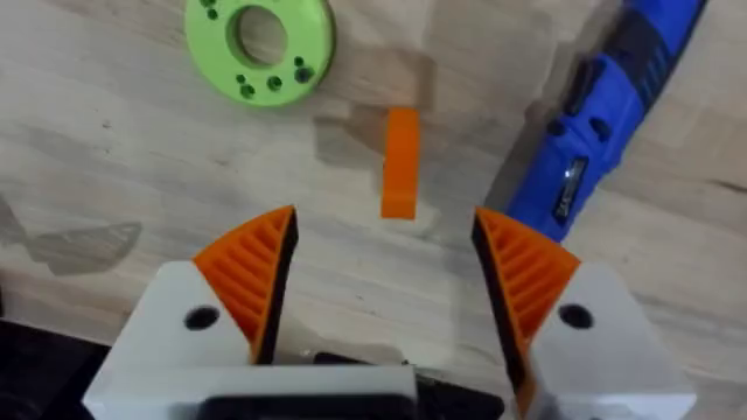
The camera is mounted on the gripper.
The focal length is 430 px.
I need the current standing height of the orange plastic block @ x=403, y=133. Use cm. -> 8.9
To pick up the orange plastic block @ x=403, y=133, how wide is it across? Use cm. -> 2.0
